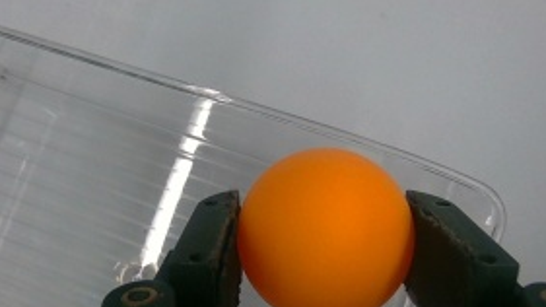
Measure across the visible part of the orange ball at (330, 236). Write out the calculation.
Real span ~ 3.4 cm
Opposite edges: (238, 236), (412, 236)
Apparent span = 412 - 238 = 174 px
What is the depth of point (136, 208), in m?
0.22
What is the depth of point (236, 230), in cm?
8.4
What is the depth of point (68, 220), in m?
0.22
